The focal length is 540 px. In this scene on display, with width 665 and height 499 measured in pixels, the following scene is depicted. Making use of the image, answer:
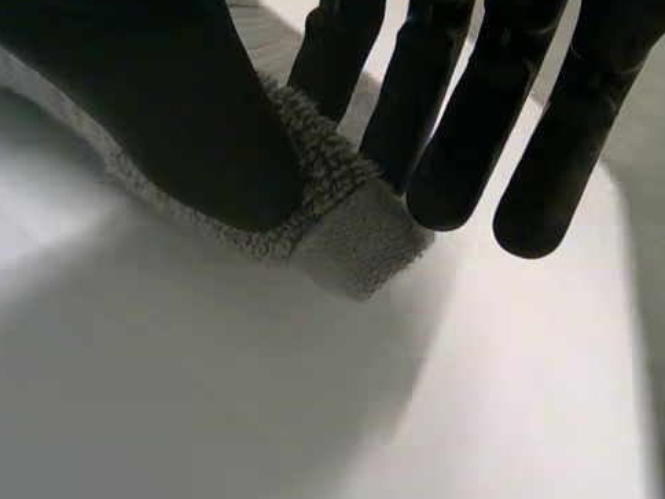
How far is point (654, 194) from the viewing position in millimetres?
566

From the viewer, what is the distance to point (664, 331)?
2.020 ft

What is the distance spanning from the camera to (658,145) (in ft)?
1.788

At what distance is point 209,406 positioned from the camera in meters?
0.185

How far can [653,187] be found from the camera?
56.4 cm
